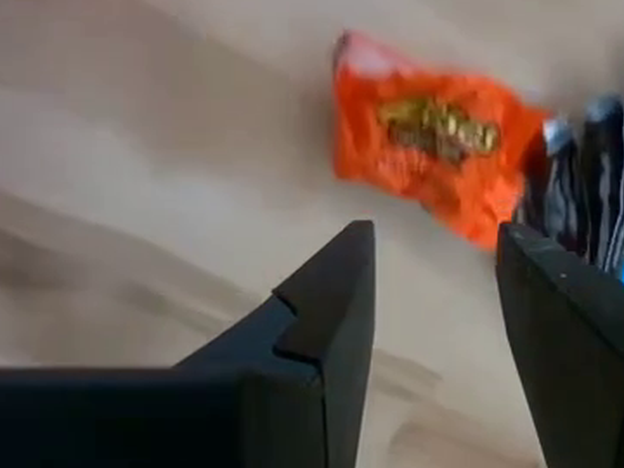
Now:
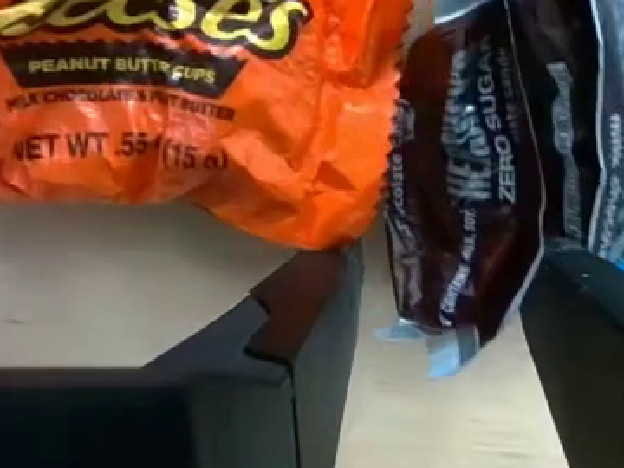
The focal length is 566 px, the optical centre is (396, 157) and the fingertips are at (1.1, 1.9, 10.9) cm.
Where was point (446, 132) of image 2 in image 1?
[545, 196]
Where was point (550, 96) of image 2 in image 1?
[599, 173]
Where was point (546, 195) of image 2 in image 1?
[591, 226]
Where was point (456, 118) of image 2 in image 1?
[551, 190]
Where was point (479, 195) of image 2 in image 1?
[559, 226]
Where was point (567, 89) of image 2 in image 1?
[608, 169]
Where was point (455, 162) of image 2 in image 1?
[548, 210]
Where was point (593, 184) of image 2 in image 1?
[615, 216]
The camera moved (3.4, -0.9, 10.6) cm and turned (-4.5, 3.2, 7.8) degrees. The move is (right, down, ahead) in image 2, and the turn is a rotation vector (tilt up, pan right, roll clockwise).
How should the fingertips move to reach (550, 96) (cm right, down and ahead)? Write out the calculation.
Same point in image 1: (599, 173)
Lens distortion: small, but the point shifts too little to triangulate reliably
Depth ≈ 9.0 cm
Right of the camera = (x − centre x) × depth / focal length = (550 − 396) × 9.0 / 566 = 2.4 cm
Down from the camera = (y − centre y) × depth / focal length = (96 − 157) × 9.0 / 566 = -1.0 cm
Offset = (right, down, depth) − fingertips = (2.4, -1.0, 9.0) − (1.1, 1.9, 10.9) = (1.3, -2.9, -1.9) cm
Between the fingers? no
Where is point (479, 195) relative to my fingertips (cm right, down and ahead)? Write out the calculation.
Same point in image 1: (559, 226)
Lens distortion: too large to triangulate
Depth ≈ 9.4 cm
Right of the camera = (x − centre x) × depth / focal length = (479 − 396) × 9.4 / 566 = 1.4 cm
Down from the camera = (y − centre y) × depth / focal length = (195 − 157) × 9.4 / 566 = 0.6 cm
Offset = (right, down, depth) − fingertips = (1.4, 0.6, 9.4) − (1.1, 1.9, 10.9) = (0.3, -1.3, -1.5) cm
Between the fingers? maybe
